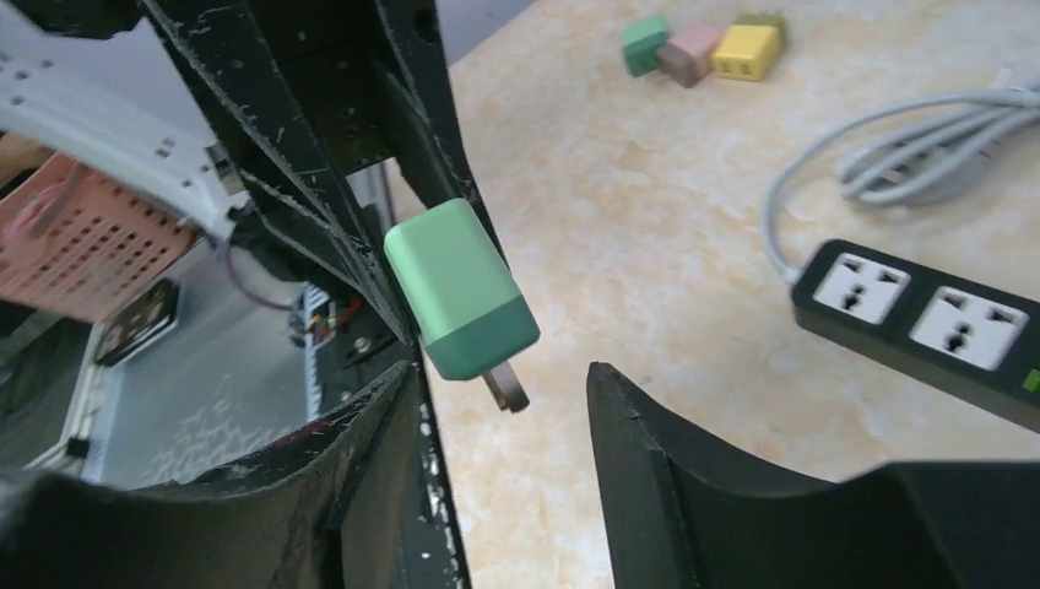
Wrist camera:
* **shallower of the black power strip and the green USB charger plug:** green USB charger plug
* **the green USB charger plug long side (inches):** 1.8
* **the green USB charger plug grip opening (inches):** 1.1
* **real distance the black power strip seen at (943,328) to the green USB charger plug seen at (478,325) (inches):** 9.9
